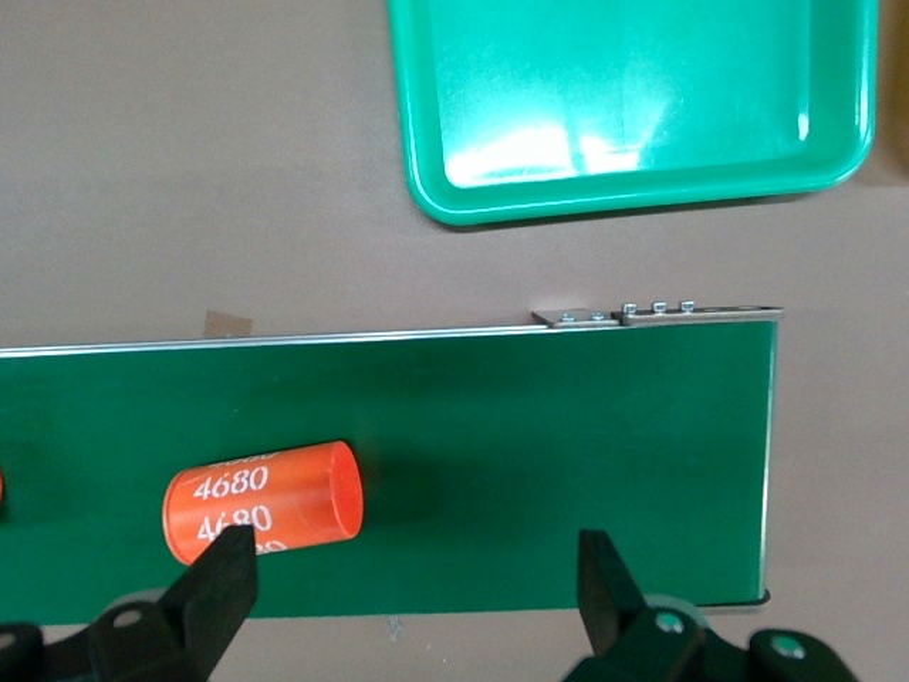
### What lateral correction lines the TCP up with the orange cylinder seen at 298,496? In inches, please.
left 2.3 inches

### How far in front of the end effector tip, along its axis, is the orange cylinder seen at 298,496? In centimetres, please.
8.0 centimetres

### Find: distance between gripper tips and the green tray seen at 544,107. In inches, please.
10.0 inches

